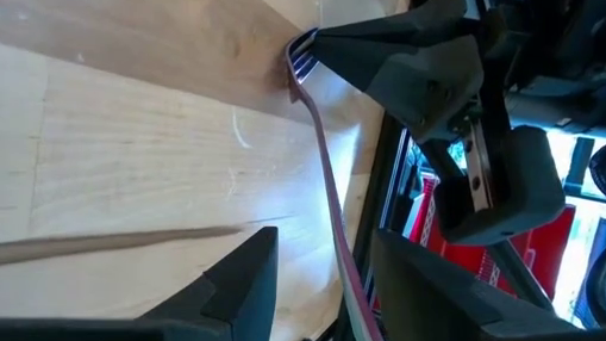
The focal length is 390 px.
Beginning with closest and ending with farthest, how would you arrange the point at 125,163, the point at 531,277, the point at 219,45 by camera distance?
the point at 125,163 → the point at 219,45 → the point at 531,277

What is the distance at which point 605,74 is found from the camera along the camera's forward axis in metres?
0.181

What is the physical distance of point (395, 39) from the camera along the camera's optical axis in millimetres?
201

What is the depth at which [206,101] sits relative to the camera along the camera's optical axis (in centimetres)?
14.0

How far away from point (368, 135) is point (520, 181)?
19.4cm

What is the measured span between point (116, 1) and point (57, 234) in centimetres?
6.3

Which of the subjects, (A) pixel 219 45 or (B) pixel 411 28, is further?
(B) pixel 411 28

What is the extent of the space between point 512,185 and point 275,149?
0.108 metres

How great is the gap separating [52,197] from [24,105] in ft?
0.079

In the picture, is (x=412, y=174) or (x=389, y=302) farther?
(x=412, y=174)

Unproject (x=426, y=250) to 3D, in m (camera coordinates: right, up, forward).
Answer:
(0.027, -0.018, 0.087)

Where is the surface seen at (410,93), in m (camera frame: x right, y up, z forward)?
(0.056, 0.040, 0.205)

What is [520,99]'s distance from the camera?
0.654 feet

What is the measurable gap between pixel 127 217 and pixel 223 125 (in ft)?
0.175

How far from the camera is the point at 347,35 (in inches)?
7.67

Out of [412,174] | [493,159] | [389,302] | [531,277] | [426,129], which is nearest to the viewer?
[389,302]

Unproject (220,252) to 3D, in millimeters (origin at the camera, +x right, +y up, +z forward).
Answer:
(-38, -37, 174)

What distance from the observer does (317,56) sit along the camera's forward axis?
201 mm

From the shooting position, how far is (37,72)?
8.4 centimetres

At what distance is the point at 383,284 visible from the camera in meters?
0.092

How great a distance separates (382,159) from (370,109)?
0.227ft

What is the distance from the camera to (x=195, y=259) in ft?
0.516

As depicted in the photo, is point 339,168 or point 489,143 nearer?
point 489,143
